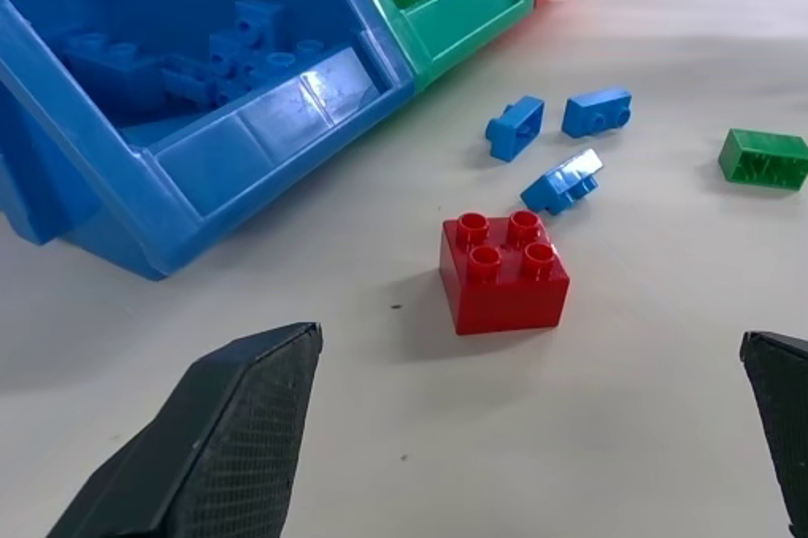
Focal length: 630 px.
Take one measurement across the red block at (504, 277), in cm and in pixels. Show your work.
Physical span ~ 3.5 cm
Edge pixels: (500, 218), (509, 330)
Span in the image = sqrt((509 - 500)**2 + (330 - 218)**2) = 112 px
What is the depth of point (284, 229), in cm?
20.8
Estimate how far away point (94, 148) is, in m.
0.143
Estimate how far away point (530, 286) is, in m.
0.176
